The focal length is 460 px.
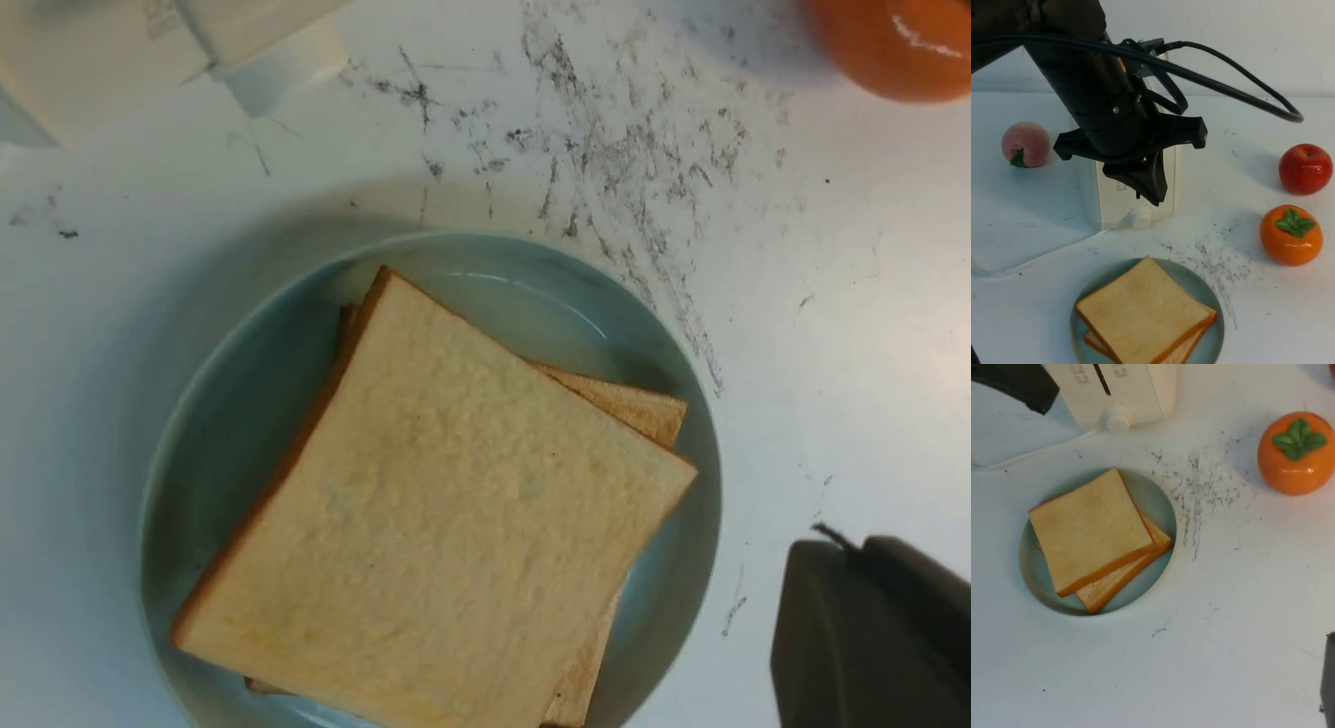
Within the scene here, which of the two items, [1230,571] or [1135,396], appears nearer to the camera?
[1230,571]

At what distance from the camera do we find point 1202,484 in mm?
536

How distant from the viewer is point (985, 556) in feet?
1.862

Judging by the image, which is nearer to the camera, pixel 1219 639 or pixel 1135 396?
pixel 1219 639

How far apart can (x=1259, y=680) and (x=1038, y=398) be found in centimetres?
31.4

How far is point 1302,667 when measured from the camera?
1.375ft

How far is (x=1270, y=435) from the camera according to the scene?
0.472 meters

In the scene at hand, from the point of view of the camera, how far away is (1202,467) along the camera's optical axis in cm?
54.5

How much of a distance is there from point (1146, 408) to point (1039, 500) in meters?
0.175

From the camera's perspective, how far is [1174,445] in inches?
22.44

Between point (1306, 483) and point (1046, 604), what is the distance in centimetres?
29.7

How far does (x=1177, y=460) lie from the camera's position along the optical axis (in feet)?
1.834

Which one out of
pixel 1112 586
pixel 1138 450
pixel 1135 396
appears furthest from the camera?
pixel 1138 450

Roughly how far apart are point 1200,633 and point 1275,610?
0.258ft

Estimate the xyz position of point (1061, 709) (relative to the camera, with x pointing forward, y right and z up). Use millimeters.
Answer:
(459, -91, -163)

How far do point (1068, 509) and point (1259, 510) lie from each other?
214mm

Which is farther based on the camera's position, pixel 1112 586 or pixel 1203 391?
pixel 1203 391

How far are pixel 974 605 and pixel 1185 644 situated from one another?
0.254 meters

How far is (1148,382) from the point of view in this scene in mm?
509

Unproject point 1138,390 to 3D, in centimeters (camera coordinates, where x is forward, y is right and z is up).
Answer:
(51.7, -1.6, 17.3)

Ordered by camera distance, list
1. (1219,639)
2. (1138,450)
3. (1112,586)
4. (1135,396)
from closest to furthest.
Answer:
(1219,639)
(1112,586)
(1135,396)
(1138,450)

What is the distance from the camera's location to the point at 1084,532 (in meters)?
0.505

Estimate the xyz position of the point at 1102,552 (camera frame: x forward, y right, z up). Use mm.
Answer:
(486, -53, -7)
